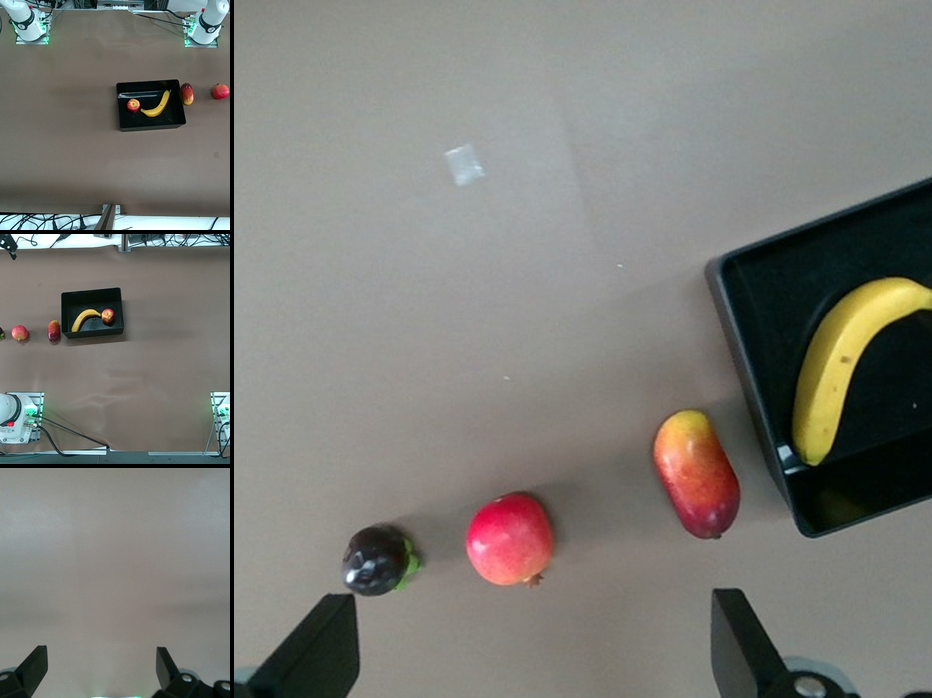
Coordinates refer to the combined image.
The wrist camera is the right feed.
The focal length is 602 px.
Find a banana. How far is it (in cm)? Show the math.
Location: (833, 372)
Opposite edges: (793, 425), (915, 280)
Apparent size = √((915 − 793)² + (425 − 280)²) = 189 px
Real size ≈ 16.0 cm
Distance = focal length × real size / apparent size = 602 × 16.0 / 189 = 51.0 cm
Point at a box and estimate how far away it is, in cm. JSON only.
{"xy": [921, 493], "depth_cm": 47.9}
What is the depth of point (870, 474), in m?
0.53
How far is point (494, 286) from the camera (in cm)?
53.7
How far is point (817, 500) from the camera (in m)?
0.52
